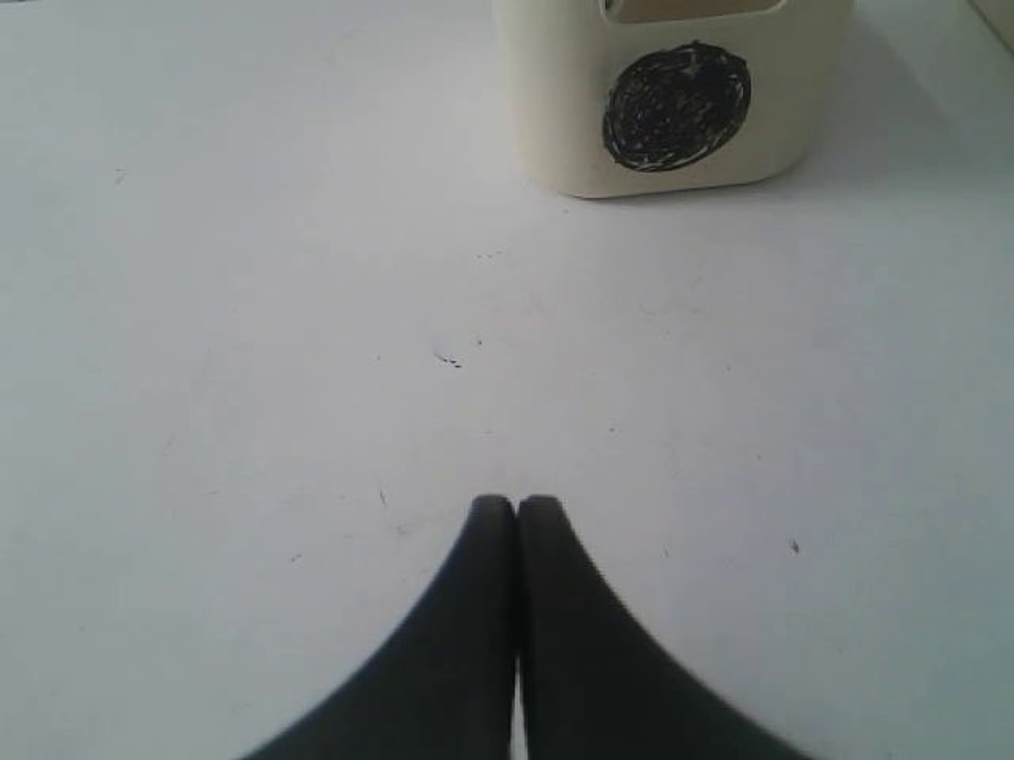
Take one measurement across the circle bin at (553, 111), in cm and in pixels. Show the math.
Real size: about 14.8 cm
Opposite edges: (510, 99), (824, 99)
Apparent size = 824 - 510 = 314 px
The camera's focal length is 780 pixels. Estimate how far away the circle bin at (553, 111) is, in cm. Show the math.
Depth = focal length * real size / apparent size = 780 * 14.8 / 314 = 36.8 cm
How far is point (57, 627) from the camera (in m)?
0.246
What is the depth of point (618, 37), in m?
0.326
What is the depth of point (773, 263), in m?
0.355
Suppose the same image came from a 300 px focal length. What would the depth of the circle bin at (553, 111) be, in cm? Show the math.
Depth = focal length * real size / apparent size = 300 * 14.8 / 314 = 14.1 cm
